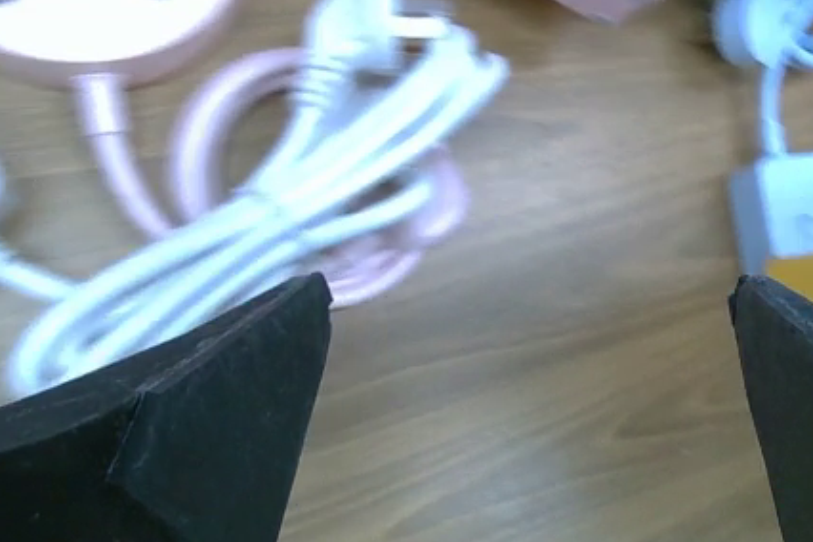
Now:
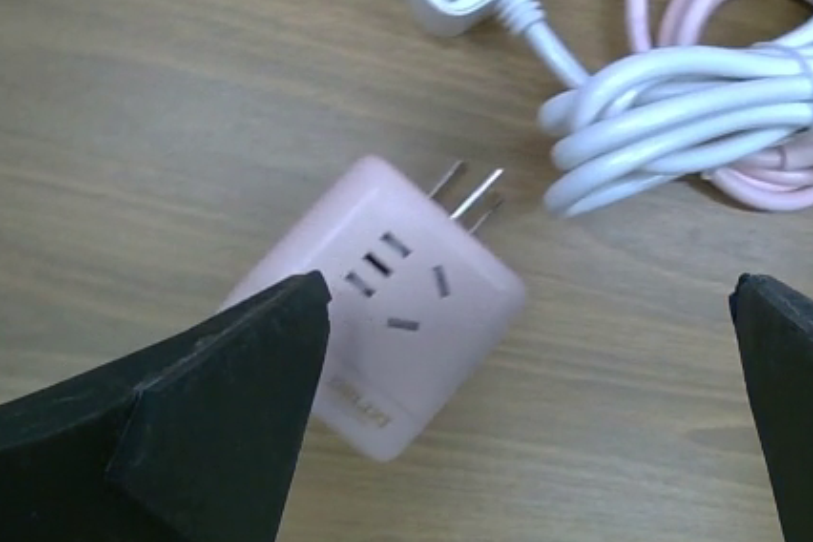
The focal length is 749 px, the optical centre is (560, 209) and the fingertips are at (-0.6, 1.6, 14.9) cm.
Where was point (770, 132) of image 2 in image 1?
[275, 277]
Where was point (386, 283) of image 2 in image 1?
out of view
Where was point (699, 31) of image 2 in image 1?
[203, 178]
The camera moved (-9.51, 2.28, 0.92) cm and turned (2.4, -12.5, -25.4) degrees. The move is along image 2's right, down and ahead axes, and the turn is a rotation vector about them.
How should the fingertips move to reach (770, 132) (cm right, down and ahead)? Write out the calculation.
In image 1: (275, 277)
Lens distortion: small
Without the rotation = (275, 277) rotated by (-2.4, 12.5, 25.4) degrees = (437, 216)
Parallax in x = 437 - 770 = -333 px
Pixels from centre = 437 - 560 = -123 px
Depth = (focal length * move right - pixels from centre * move ahead) / parallax = (749 * (-9.51) - (-123) * 0.92) / (-333) = (-7122.99 - (-113.16)) / (-333) = -7009.83 / (-333) = 21.1 cm
Right of the camera = (x - centre x) * depth / focal length = (770 - 560) * 21.1 / 749 = 5.9 cm
Down from the camera = (y - centre y) * depth / focal length = (132 - 209) * 21.1 / 749 = -2.2 cm
From the fingertips = (right, down, depth) - fingertips = (5.9, -2.2, 21.1) - (-0.6, 1.6, 14.9) = (6.5, -3.8, 6.2) cm
Between the fingers? no
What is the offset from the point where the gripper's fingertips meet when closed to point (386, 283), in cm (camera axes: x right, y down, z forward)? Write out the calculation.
In image 1: out of view, so can't triangulate
Depth by eye ≈ 18.0 cm
Right of the camera = (x - centre x) * depth / focal length = (386 - 560) * 18.0 / 749 = -4.2 cm
Down from the camera = (y - centre y) * depth / focal length = (283 - 209) * 18.0 / 749 = 1.8 cm
From the fingertips = (right, down, depth) - fingertips = (-4.2, 1.8, 18.0) - (-0.6, 1.6, 14.9) = (-3.6, 0.2, 3.1) cm
Between the fingers? no
